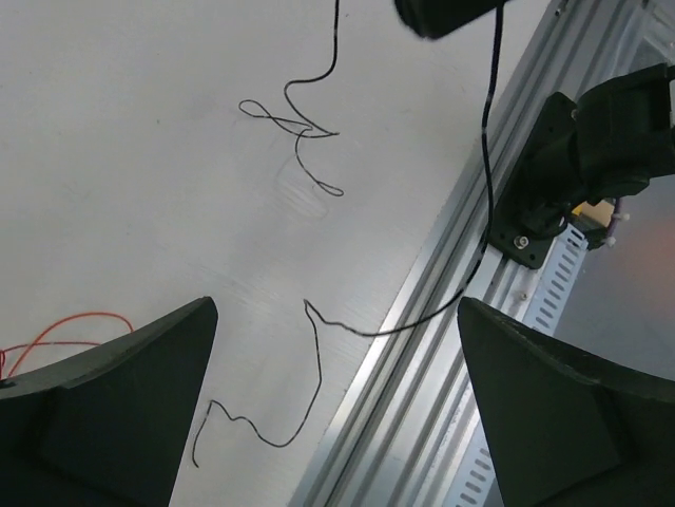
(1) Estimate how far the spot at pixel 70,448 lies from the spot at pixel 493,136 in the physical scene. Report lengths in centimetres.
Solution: Roughly 45.2cm.
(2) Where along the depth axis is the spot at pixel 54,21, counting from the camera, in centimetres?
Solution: Its depth is about 32.9cm.
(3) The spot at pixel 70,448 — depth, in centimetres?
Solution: Depth: 7.1cm.
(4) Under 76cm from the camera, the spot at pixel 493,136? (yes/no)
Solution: Yes
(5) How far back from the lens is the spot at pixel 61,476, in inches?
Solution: Roughly 2.7in from the viewpoint.
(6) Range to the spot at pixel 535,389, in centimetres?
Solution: About 8.9cm.
